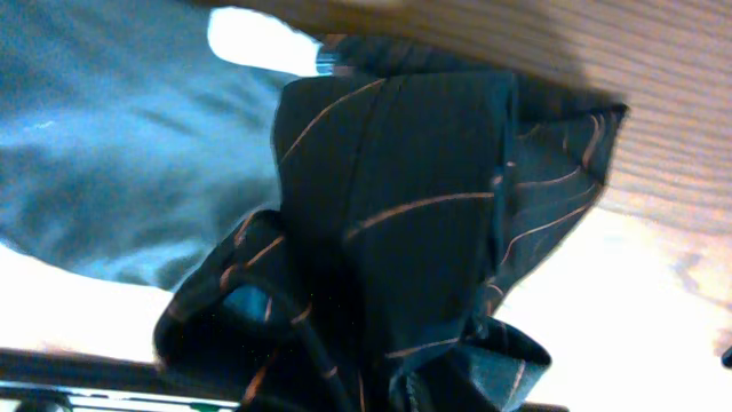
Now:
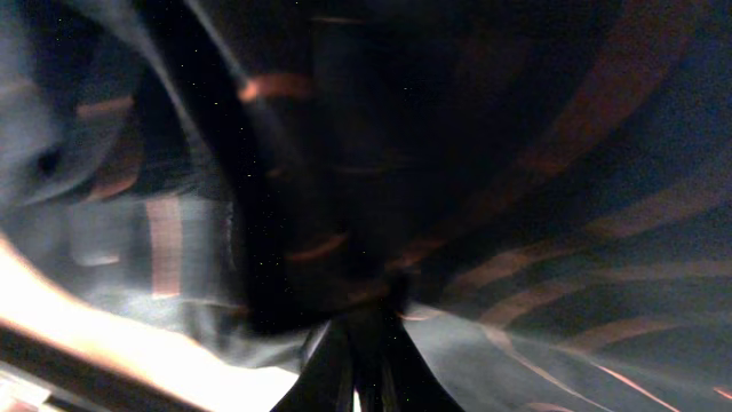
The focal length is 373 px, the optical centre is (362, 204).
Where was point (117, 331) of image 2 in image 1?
[71, 315]
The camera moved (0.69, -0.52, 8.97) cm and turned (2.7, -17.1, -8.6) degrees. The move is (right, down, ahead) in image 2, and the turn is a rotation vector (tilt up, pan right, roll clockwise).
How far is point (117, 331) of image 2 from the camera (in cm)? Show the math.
In image 1: (71, 315)
Lens distortion: small
Corrected for the turn = (71, 315) rotated by (-2.7, 17.1, 8.6) degrees = (206, 284)
Shift in x = 206 - 117 = 89 px
Pixels from centre = 206 - 362 = -156 px
Depth = (focal length * move right - pixels from centre * move ahead) / shift = (373 * 0.69 - (-156) * 8.97) / 89 = (257.37 - (-1399.32)) / 89 = 1656.69 / 89 = 18.6 cm
